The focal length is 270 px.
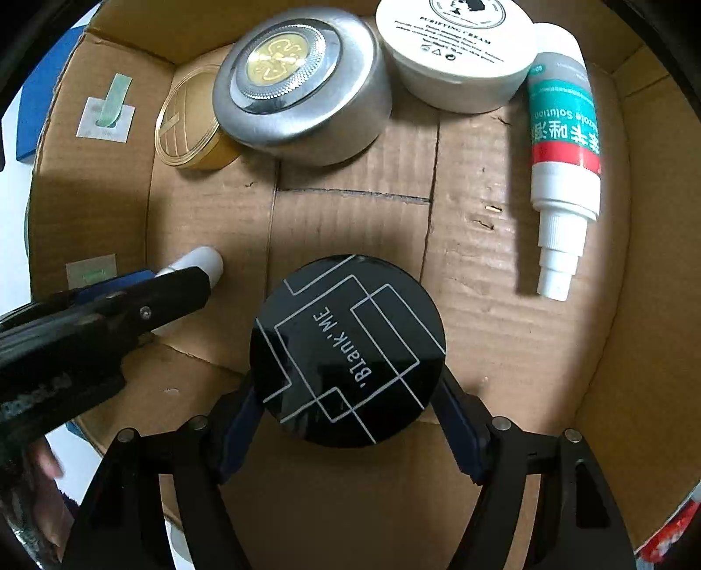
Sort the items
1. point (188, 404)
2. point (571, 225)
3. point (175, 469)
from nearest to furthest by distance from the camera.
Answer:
point (175, 469) → point (571, 225) → point (188, 404)

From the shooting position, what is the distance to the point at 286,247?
0.138m

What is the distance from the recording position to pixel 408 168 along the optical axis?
0.372 ft

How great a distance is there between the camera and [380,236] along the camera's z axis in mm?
125

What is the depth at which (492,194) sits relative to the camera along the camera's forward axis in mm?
105

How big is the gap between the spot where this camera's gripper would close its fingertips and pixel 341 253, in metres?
0.057

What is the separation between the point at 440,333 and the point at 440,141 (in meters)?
0.087

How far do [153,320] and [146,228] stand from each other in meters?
0.135

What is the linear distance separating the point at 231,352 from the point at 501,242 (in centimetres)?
17.1

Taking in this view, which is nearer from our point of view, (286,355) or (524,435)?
(524,435)

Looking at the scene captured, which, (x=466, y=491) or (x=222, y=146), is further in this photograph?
(x=222, y=146)

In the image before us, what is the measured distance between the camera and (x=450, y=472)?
0.342ft

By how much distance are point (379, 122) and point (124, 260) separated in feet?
0.643

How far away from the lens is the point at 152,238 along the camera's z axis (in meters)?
0.164

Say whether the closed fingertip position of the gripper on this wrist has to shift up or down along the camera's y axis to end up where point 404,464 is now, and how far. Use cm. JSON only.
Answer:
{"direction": "down", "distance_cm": 4.5}

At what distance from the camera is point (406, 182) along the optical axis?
11.5 centimetres

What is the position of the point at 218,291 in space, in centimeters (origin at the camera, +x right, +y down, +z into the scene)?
(-8.1, -0.3, 15.6)

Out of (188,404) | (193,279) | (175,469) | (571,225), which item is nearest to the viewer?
(175,469)

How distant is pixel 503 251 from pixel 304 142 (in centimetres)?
9.8

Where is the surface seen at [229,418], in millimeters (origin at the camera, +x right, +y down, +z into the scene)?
(-38, 40, 75)

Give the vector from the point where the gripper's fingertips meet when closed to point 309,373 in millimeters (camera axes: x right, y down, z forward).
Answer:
(-15, -9, -37)

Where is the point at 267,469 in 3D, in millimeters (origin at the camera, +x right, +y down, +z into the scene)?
(-36, 78, 99)

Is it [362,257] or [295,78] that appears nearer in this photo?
[295,78]

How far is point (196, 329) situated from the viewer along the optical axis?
0.169 m

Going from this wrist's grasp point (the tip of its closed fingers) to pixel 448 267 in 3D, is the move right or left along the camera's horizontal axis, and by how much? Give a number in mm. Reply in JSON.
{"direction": "right", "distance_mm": 46}

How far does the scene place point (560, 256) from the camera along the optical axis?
3.23 inches

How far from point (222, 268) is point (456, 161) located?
0.453 ft
